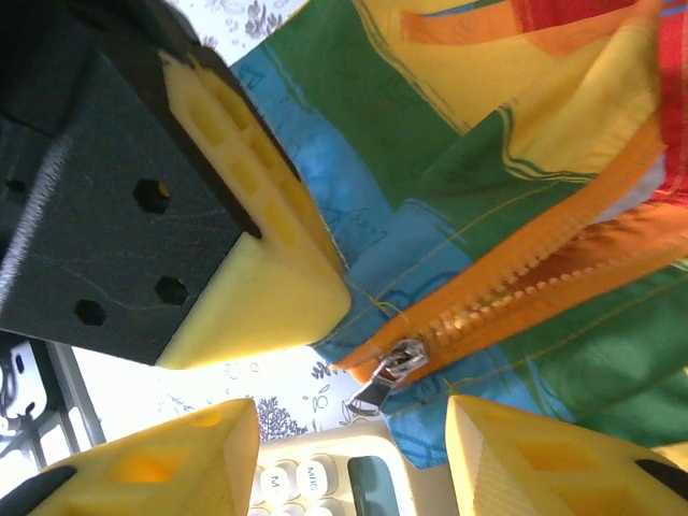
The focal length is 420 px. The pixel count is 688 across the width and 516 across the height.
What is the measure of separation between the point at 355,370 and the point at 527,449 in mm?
48

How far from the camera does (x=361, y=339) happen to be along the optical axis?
0.345 feet

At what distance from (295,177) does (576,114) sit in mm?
92

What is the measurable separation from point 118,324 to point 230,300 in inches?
0.89

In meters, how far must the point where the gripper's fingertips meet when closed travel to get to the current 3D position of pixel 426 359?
0.026

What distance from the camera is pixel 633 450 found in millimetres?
65

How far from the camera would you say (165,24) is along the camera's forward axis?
0.086m

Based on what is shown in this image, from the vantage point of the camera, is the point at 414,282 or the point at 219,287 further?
the point at 414,282

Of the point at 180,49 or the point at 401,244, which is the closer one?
the point at 180,49

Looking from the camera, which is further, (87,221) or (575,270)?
(575,270)

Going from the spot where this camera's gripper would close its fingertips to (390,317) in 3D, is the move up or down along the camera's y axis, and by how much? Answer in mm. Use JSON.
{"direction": "up", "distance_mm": 21}

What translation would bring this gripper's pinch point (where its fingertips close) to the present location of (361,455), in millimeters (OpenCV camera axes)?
(5, 49, 85)

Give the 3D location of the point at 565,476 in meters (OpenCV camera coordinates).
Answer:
(0.031, 0.031, 0.060)

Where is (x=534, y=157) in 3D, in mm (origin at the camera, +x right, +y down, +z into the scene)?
(60, -32, 132)

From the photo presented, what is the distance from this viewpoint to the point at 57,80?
0.202 feet

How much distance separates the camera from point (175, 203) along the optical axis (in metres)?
0.067

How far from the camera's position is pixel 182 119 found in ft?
0.229

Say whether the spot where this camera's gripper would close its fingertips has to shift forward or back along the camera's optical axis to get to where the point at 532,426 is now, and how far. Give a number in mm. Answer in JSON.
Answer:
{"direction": "back", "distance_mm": 19}

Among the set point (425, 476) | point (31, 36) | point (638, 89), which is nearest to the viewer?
point (31, 36)

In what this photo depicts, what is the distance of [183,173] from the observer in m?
0.065

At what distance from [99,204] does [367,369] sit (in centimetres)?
7.2

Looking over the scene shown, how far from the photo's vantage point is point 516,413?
0.079m

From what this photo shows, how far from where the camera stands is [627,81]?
0.427 feet

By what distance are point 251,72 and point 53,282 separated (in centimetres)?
18.8

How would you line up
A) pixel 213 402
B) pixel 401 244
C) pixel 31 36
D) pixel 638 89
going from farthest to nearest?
pixel 213 402 → pixel 638 89 → pixel 401 244 → pixel 31 36

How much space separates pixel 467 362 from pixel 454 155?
0.209ft

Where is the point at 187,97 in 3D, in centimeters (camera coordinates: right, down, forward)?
(-2.9, -2.9, 7.6)
